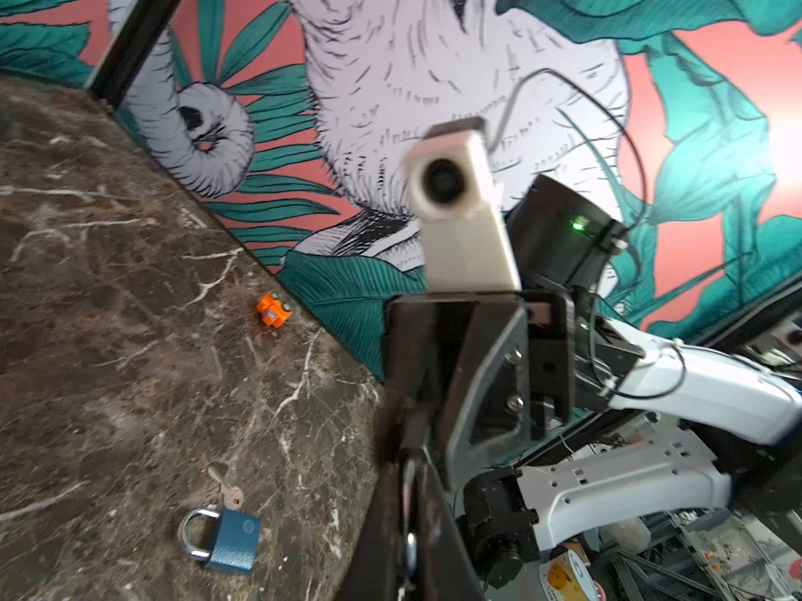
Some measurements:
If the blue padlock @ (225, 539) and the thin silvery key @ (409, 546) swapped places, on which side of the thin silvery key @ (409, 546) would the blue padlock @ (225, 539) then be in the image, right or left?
right

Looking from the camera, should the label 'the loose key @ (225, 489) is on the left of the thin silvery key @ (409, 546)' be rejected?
no

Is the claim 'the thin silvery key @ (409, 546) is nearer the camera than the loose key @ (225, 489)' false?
no

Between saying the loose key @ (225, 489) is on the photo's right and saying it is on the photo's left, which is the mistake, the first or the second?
the first

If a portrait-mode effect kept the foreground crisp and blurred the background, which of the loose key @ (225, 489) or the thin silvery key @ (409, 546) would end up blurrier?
the loose key

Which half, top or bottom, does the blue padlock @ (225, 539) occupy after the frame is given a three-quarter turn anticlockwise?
top

